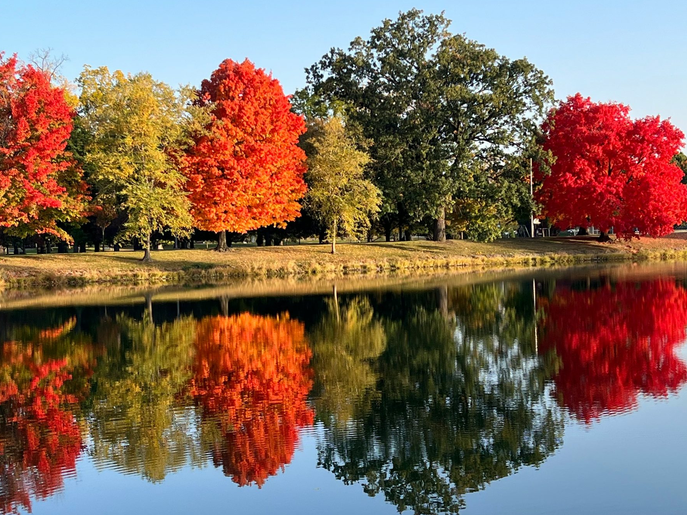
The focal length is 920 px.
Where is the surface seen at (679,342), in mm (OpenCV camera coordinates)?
(7619, 1934, 20964)

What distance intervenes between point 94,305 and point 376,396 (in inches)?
862

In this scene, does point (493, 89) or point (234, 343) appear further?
point (493, 89)

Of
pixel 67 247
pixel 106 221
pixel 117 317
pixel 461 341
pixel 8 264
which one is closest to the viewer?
pixel 461 341

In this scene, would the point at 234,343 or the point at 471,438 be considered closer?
the point at 471,438

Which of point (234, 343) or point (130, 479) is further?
point (234, 343)

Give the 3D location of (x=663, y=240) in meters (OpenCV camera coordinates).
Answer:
(25.84, -1.38, 74.51)

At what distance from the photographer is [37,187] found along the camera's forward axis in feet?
168

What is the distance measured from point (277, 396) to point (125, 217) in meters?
51.9

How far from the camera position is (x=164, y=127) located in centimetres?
5417

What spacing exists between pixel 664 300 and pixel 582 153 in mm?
40158

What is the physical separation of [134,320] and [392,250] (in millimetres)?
36286

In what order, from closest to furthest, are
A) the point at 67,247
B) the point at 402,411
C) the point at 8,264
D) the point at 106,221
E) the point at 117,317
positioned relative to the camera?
the point at 402,411 < the point at 117,317 < the point at 8,264 < the point at 106,221 < the point at 67,247

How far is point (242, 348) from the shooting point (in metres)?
21.4

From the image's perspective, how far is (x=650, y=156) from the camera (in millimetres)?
69909

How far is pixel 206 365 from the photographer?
751 inches

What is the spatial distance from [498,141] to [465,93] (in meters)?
4.56

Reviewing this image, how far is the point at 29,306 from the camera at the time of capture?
34.5m

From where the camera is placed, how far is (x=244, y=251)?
196ft

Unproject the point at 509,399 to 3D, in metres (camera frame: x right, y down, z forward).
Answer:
(2.64, 2.26, 14.73)

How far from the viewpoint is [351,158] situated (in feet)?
199

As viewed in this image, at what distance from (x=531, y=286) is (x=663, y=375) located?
77.8ft

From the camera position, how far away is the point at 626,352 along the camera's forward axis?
19357 millimetres
